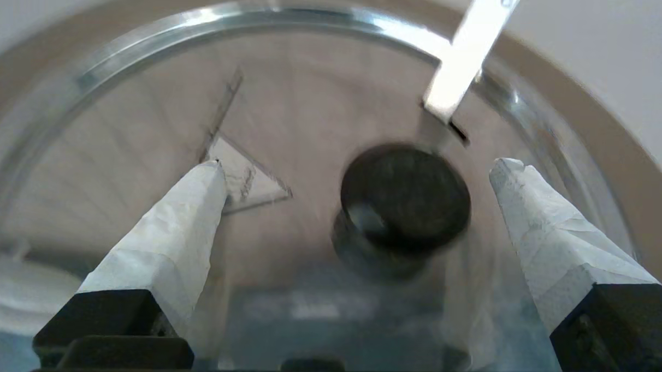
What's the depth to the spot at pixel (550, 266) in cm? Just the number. 10
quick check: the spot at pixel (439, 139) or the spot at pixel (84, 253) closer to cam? spot at pixel (84, 253)
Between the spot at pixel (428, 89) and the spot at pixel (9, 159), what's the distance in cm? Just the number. 19
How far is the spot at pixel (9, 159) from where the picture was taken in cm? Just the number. 13
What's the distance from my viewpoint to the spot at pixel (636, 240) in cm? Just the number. 15
